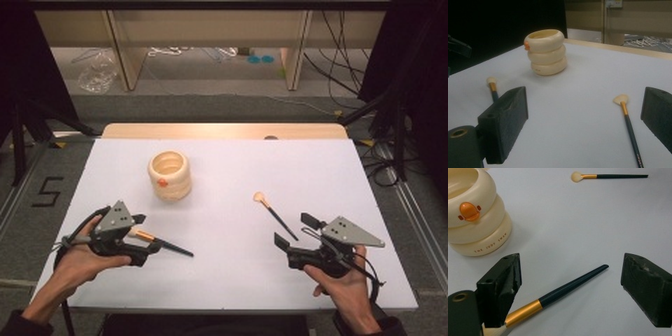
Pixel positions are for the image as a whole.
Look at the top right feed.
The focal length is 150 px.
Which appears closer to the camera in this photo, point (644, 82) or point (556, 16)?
point (644, 82)

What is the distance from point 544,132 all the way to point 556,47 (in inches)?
8.19

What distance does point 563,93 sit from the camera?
1.102ft

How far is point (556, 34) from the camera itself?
1.221ft

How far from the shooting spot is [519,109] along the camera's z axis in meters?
0.09

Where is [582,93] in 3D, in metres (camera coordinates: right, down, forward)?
(0.049, 0.020, 0.324)

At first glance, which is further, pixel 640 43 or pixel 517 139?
pixel 640 43

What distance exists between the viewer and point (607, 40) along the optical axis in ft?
5.88

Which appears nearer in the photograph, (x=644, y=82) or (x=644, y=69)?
(x=644, y=82)

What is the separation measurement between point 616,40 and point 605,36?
0.29 m

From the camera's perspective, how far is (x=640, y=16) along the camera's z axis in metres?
1.46

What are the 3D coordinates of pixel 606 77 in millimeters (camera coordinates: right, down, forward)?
(113, -16, 362)

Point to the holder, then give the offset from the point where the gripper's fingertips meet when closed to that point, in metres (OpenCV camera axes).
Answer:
(547,52), offset (-0.047, -0.082, 0.261)

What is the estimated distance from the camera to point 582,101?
301 millimetres

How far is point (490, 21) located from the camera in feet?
2.65

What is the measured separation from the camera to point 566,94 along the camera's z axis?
1.091ft

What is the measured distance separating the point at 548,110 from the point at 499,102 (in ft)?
0.72

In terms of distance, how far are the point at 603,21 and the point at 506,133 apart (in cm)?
183.6
